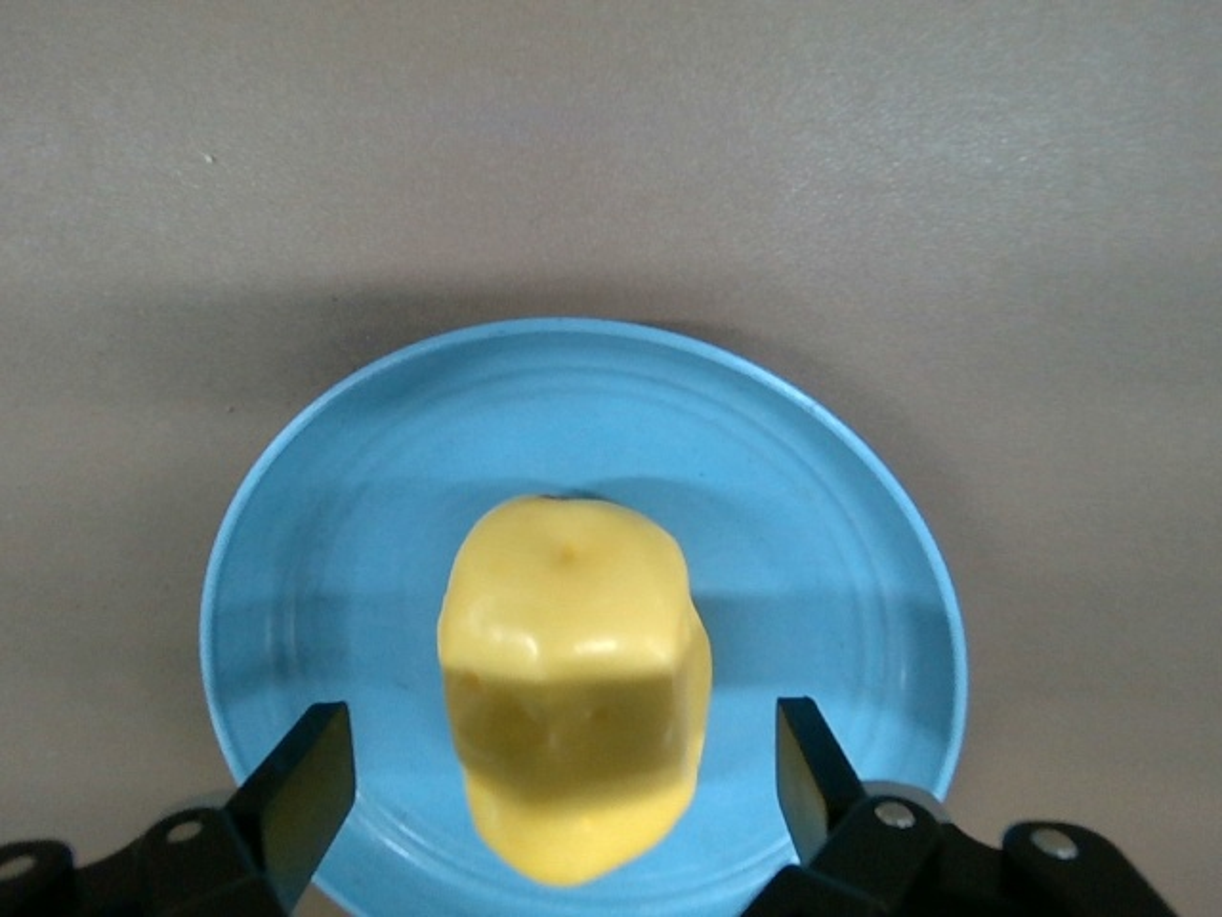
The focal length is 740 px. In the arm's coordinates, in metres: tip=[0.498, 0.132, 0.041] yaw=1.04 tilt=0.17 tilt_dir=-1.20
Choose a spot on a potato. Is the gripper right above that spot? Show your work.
Potato: at (568, 658)
Where the gripper would land: (569, 723)
Error right in the image ≈ -0.001 m
Error up in the image ≈ 0.015 m
Image right, in the arm's axes = (cos(yaw), sin(yaw)) = (cos(1.04), sin(1.04)) = (0.506, 0.862)
Image up, in the arm's axes = (-sin(yaw), cos(yaw)) = (-0.862, 0.506)
Move = error right × image right + error up × image up = -0.001 × (0.506, 0.862) + 0.015 × (-0.862, 0.506) = (-0.013, 0.007) m
New position = tip + move = (0.498, 0.132) + (-0.013, 0.007) = (0.485, 0.139) m
Distance to move = √((-0.013)² + 0.007²) = 0.015 m
Lined up (within 0.02 m)? 0.015 < 0.02, so yes
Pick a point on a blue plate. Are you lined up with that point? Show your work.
Blue plate: at (804, 499)
Where the gripper would land: (569, 723)
Error right in the image ≈ 0.055 m
Error up in the image ≈ 0.042 m
Image right, in the arm's axes = (cos(yaw), sin(yaw)) = (cos(1.04), sin(1.04)) = (0.506, 0.862)
Image up, in the arm's axes = (-sin(yaw), cos(yaw)) = (-0.862, 0.506)
Move = error right × image right + error up × image up = 0.055 × (0.506, 0.862) + 0.042 × (-0.862, 0.506) = (-0.008, 0.069) m
New position = tip + move = (0.498, 0.132) + (-0.008, 0.069) = (0.490, 0.201) m
Distance to move = √((-0.008)² + 0.069²) = 0.069 m
Lined up (within 0.02 m)? 0.069 ≥ 0.02, so no
